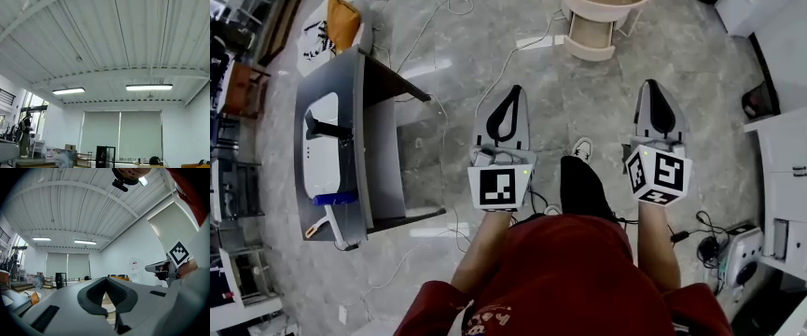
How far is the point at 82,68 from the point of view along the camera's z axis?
118.26 inches

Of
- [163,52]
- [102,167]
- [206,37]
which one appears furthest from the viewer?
[102,167]

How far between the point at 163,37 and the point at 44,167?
510.9 centimetres

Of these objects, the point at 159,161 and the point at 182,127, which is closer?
the point at 159,161

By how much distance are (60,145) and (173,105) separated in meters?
5.444

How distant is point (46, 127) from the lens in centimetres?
536.8

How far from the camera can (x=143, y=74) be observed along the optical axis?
2.502 m

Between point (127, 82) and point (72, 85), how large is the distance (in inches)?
74.89

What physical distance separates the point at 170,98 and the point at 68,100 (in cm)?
448.9

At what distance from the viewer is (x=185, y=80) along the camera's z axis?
2.481m

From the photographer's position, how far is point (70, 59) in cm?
277.9

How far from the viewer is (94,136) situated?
14.028ft

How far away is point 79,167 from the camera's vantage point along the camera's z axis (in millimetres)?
3322

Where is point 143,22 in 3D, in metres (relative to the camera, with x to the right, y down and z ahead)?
(0.557, -1.051, 1.683)

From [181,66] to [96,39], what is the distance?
6.449 ft

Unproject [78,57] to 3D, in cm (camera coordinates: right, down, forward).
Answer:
(-62.3, -62.6, 268.2)

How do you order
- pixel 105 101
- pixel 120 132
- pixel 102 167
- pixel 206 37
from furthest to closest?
pixel 105 101
pixel 120 132
pixel 102 167
pixel 206 37

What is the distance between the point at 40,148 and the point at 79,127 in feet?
6.573

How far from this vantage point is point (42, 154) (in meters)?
3.884

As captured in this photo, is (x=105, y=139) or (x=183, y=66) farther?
(x=105, y=139)

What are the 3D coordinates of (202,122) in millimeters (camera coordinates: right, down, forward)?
(2744, 913, 2026)

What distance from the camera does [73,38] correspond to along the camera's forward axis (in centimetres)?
224.1

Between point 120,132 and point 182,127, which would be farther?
point 120,132
